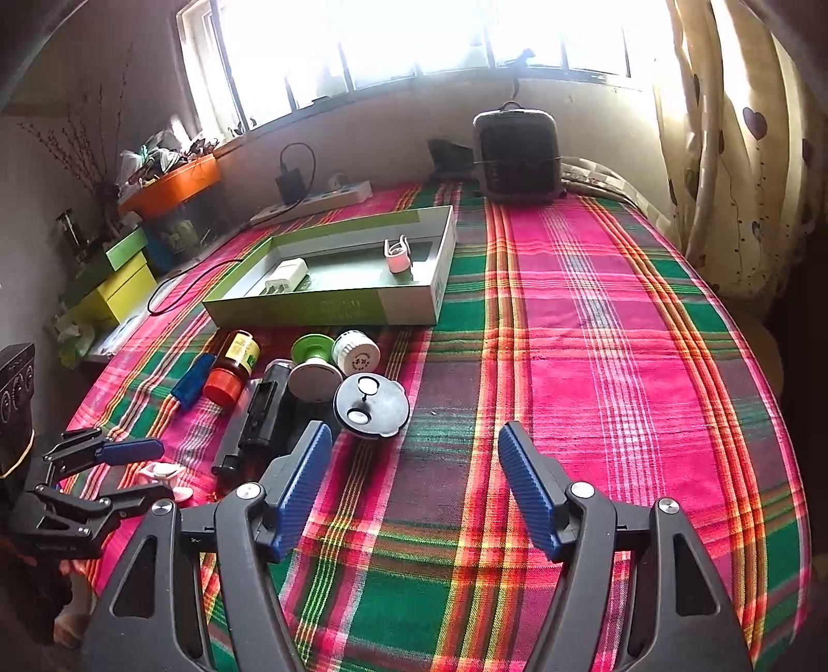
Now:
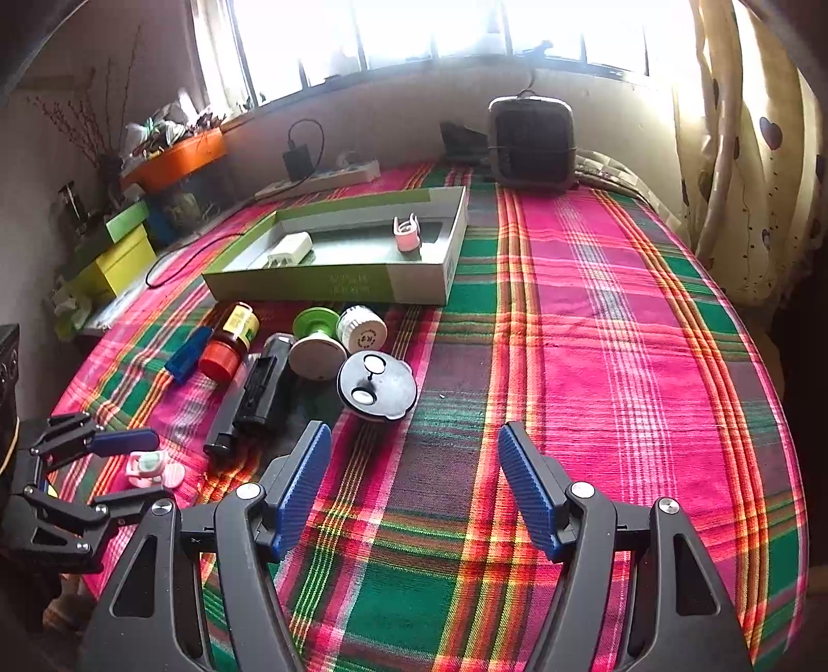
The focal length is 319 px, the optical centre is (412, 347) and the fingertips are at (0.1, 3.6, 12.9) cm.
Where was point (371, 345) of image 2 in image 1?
[365, 367]
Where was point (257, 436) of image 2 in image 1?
[261, 457]
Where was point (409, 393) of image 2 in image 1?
[401, 411]
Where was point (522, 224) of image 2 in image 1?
[510, 238]
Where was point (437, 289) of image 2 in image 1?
[427, 309]
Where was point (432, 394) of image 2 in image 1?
[424, 411]
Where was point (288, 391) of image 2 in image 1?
[289, 414]
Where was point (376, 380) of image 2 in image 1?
[370, 400]
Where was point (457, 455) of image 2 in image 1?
[448, 468]
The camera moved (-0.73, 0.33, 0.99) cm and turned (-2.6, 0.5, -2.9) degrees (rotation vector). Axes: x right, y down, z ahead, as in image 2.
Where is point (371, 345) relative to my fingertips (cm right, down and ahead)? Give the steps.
Match in image 1: (365, 367)
Lens distortion: small
Without the rotation = (365, 367) rotated by (2.6, -0.5, 2.9) degrees = (362, 350)
Disparity in x = 362 - 371 = -9 px, too small to triangulate
Depth by eye ~ 19.4 cm
Right of the camera = (x - centre x) * depth / focal length = (371 - 412) * 19.4 / 319 = -2.5 cm
Down from the camera = (y - centre y) * depth / focal length = (345 - 347) * 19.4 / 319 = -0.1 cm
Offset = (right, down, depth) - fingertips = (-2.5, -0.1, 19.4) - (0.1, 3.6, 12.9) = (-2.6, -3.7, 6.5) cm
Between the fingers? no
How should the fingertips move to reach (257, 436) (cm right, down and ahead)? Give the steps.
Match in image 1: (261, 457)
Lens distortion: too large to triangulate
Depth by eye ~ 16.4 cm
Right of the camera ~ -9.0 cm
Down from the camera ~ 5.2 cm
Offset = (right, down, depth) - fingertips = (-9.0, 5.2, 16.4) - (0.1, 3.6, 12.9) = (-9.1, 1.6, 3.5) cm
Between the fingers? no
